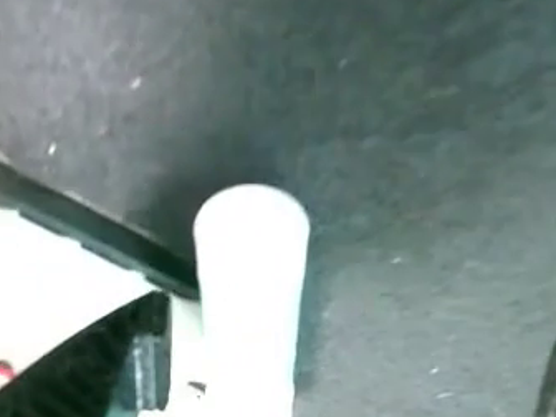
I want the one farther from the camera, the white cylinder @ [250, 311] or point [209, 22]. The white cylinder @ [250, 311]
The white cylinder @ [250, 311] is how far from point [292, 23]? 0.058 metres
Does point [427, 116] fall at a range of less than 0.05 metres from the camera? No
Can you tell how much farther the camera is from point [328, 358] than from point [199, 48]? 0.059 metres
